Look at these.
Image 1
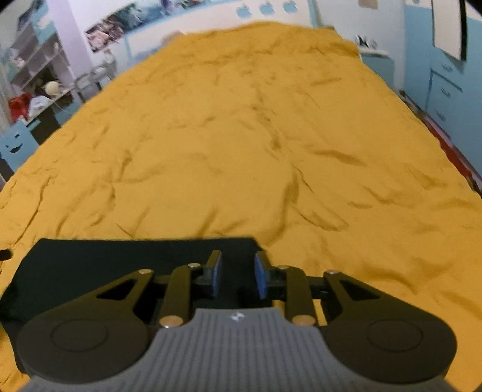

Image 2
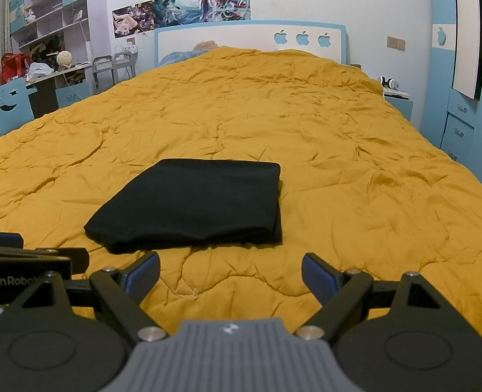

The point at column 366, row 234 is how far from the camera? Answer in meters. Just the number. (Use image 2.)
0.297
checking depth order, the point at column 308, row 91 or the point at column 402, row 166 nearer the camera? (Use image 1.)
point at column 402, row 166
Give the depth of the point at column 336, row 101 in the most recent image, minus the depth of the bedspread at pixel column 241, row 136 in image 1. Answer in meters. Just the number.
0.619
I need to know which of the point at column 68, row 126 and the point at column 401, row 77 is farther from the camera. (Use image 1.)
point at column 401, row 77
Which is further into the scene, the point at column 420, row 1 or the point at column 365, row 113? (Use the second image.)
point at column 420, row 1
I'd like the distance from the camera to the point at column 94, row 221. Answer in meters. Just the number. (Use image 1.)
0.362
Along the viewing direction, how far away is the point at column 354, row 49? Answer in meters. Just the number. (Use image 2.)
1.822
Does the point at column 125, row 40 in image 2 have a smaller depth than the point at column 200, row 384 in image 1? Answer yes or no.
no
